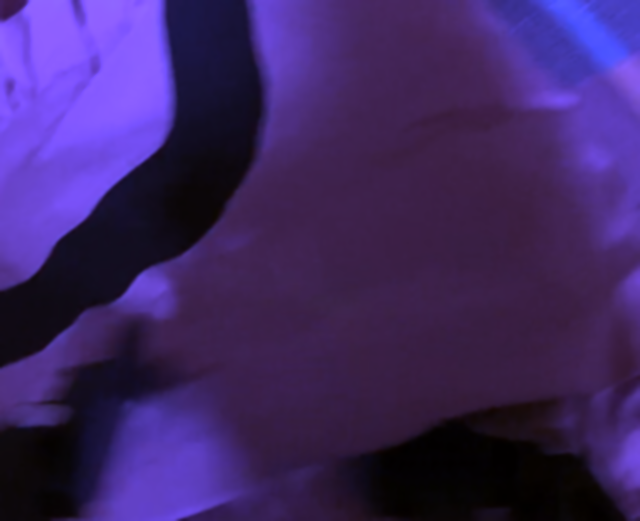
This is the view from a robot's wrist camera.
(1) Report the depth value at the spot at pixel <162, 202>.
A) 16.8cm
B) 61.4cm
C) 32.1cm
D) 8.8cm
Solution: A
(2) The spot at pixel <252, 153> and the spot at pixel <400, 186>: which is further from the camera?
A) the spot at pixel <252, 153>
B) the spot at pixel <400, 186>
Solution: A
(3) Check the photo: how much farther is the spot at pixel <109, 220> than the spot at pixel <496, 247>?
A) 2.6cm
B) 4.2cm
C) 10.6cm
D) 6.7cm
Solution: D
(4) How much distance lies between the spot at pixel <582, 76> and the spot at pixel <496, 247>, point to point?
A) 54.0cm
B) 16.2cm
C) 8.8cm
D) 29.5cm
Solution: C
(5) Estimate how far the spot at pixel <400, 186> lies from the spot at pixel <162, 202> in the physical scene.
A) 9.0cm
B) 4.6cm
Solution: A
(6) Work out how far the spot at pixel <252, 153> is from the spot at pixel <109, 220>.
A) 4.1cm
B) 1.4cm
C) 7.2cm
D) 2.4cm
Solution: C
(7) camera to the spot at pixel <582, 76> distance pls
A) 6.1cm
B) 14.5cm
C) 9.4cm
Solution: B
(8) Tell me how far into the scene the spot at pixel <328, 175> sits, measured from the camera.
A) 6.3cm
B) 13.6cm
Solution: B
